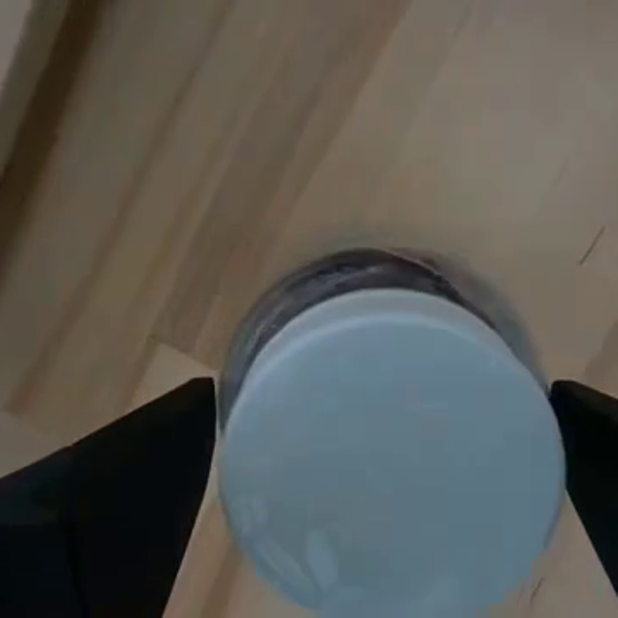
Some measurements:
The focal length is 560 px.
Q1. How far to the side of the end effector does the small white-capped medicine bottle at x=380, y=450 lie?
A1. left 0.4 centimeters

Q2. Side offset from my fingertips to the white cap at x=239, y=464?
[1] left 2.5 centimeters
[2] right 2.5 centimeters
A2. [1]

